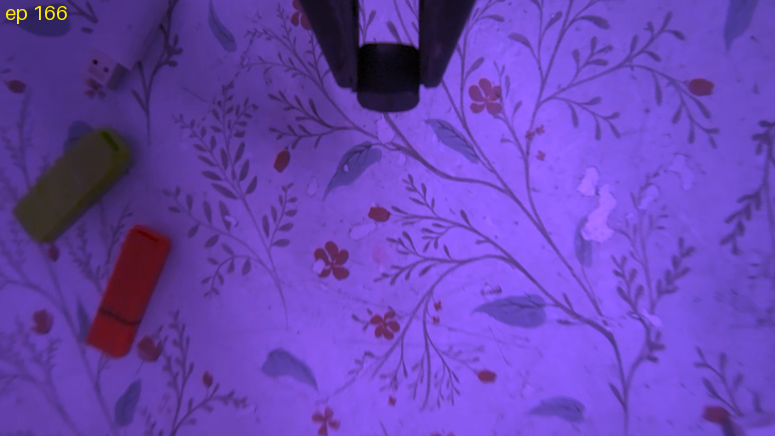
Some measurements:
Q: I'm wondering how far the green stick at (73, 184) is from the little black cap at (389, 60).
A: That's roughly 153 mm.
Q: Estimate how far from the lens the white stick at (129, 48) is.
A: 147 mm.
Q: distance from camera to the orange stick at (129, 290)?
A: It's about 149 mm away.
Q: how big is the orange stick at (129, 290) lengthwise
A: 56 mm, roughly.
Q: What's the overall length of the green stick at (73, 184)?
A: 60 mm, roughly.
